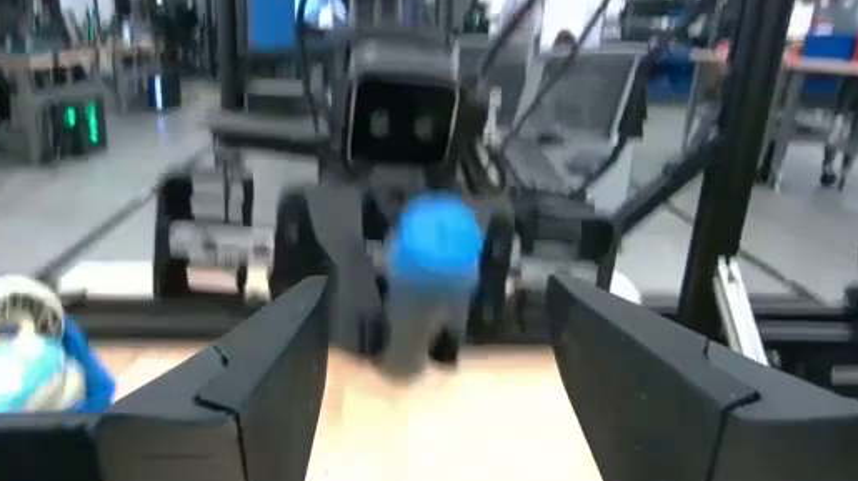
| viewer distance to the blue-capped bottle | 0.102 m |
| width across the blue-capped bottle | 0.018 m |
